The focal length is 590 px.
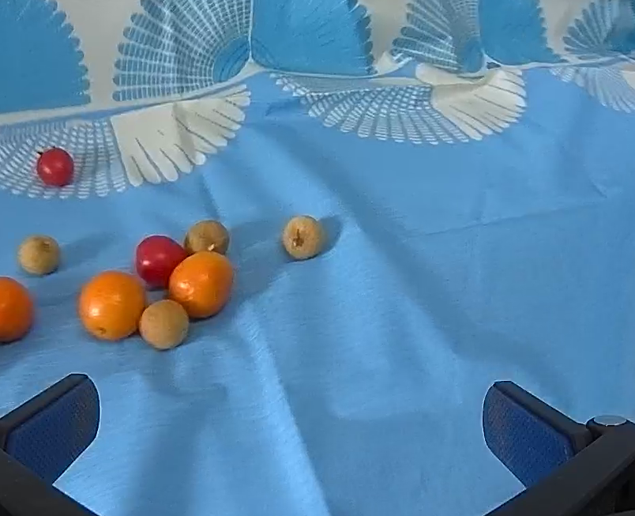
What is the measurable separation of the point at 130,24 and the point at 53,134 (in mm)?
130

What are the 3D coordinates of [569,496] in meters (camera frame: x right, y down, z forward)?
(0.034, 0.032, 0.069)

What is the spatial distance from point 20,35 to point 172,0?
0.150m

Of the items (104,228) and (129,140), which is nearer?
(104,228)

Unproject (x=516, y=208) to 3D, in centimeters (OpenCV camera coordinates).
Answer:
(14.6, -3.6, 41.7)

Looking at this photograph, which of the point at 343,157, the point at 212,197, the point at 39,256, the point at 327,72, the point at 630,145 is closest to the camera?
the point at 39,256

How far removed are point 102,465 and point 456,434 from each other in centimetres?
16.1

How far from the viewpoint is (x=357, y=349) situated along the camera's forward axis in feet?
0.988

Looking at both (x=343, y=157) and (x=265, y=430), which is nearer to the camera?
(x=265, y=430)

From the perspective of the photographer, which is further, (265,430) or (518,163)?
(518,163)

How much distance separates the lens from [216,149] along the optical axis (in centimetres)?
45.9

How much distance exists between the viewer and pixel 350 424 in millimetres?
264

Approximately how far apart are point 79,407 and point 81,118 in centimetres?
44.8

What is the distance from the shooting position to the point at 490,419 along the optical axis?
0.130 m

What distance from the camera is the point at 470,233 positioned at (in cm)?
38.8

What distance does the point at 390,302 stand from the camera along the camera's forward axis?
33.1 cm

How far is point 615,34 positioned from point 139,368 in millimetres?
774

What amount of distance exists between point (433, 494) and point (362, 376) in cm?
7.3

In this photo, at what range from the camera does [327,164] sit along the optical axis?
1.458ft

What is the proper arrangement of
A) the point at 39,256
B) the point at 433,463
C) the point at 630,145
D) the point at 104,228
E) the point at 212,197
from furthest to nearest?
the point at 630,145 > the point at 212,197 > the point at 104,228 > the point at 39,256 > the point at 433,463

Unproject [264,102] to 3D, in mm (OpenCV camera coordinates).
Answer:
(-45, -134, 499)

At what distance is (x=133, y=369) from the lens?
11.31 inches

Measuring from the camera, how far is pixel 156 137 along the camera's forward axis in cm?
45.9
